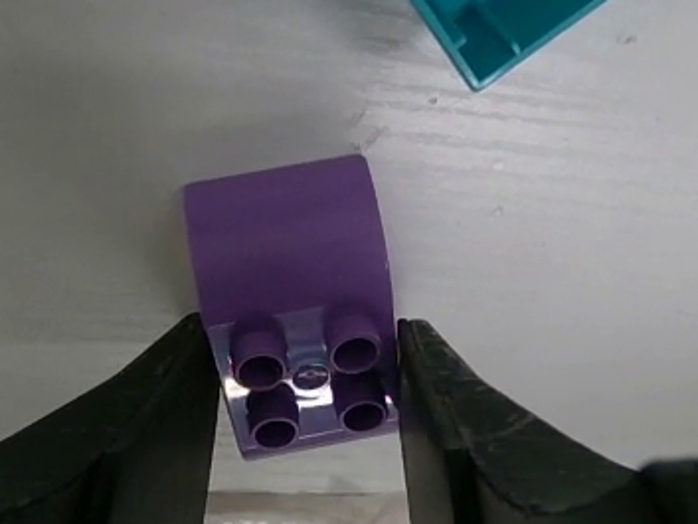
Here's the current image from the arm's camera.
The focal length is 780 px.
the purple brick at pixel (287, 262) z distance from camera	13 cm
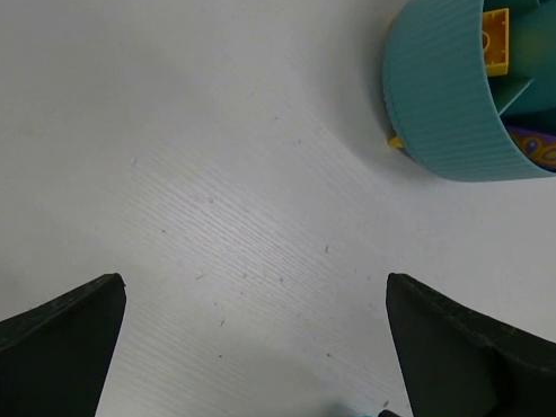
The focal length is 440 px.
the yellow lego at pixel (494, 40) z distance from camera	26 cm
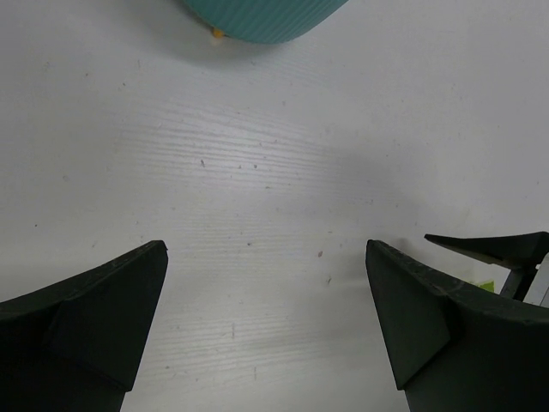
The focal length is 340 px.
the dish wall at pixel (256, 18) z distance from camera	21 cm
